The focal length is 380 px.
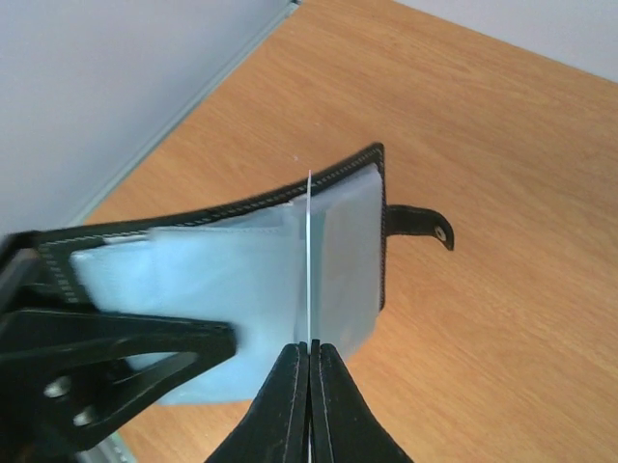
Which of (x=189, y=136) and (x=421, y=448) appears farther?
(x=189, y=136)

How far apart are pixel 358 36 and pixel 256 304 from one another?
553 millimetres

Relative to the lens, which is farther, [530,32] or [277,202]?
[530,32]

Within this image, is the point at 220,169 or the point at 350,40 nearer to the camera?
the point at 220,169

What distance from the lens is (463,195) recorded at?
0.447 m

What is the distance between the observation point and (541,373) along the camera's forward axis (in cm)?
36.1

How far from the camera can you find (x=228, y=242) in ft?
0.425

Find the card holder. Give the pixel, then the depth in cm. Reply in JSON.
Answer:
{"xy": [222, 270], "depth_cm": 13.5}

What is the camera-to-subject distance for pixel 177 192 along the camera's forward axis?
21.28 inches

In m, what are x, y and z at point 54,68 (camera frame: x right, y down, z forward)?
(-0.325, -0.207, 0.484)

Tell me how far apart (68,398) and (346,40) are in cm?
58.8

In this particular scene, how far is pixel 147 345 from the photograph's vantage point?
5.35 inches

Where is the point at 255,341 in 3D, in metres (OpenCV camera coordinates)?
(-0.021, 0.046, 0.155)

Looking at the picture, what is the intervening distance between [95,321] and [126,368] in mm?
37

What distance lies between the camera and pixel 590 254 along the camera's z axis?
15.45 inches

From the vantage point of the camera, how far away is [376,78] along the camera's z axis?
1.779 feet

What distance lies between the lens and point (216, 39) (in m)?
0.637

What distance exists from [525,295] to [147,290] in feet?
1.266
